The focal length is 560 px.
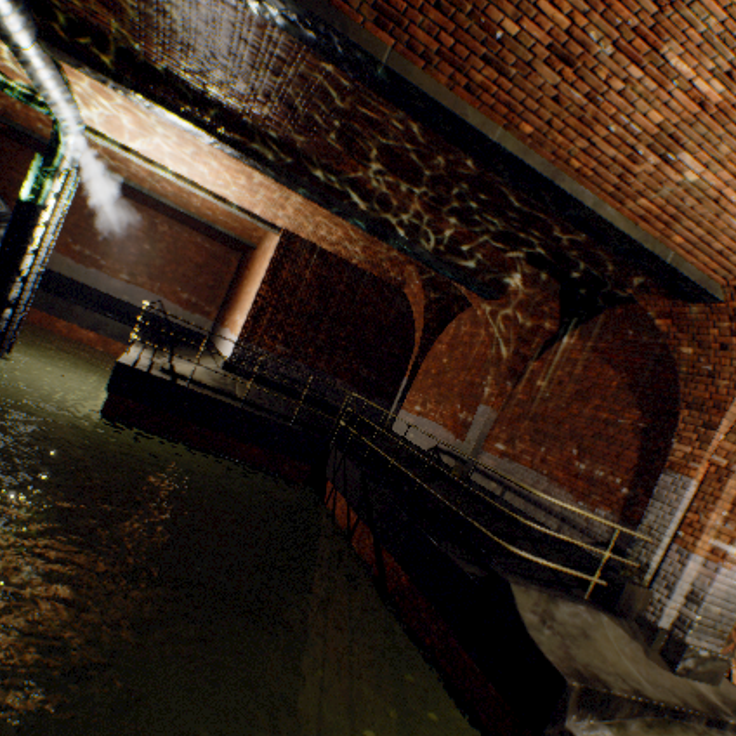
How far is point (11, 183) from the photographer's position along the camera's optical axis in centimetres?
2136

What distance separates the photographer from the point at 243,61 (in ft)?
24.5

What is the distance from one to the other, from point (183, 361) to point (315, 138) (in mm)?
8549

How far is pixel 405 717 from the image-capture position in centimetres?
679

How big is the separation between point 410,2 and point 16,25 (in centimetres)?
624

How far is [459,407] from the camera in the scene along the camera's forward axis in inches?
523

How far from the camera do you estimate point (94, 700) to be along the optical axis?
9.21 metres

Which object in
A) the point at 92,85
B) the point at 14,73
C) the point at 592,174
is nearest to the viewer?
the point at 592,174

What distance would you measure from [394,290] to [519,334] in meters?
5.40

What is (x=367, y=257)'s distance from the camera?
1476cm

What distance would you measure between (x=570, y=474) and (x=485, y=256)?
163 inches

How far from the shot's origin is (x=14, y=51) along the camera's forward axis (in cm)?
873

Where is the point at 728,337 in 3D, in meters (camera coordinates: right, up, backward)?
(4.42, 0.34, -6.83)

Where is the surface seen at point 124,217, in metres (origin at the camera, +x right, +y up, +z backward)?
(-9.57, 5.76, -22.64)

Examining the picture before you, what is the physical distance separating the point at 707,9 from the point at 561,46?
1.02 m

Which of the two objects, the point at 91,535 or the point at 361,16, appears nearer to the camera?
the point at 361,16

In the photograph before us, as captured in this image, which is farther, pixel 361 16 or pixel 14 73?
pixel 14 73

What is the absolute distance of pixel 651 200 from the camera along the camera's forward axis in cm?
575

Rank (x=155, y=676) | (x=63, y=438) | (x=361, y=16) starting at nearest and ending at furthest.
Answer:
(x=361, y=16) < (x=155, y=676) < (x=63, y=438)

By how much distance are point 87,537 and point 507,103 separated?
11.7 metres

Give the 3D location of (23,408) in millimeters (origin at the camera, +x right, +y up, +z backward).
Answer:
(-12447, -1573, -20166)

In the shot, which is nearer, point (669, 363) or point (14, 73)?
point (669, 363)

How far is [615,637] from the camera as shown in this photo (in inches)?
249
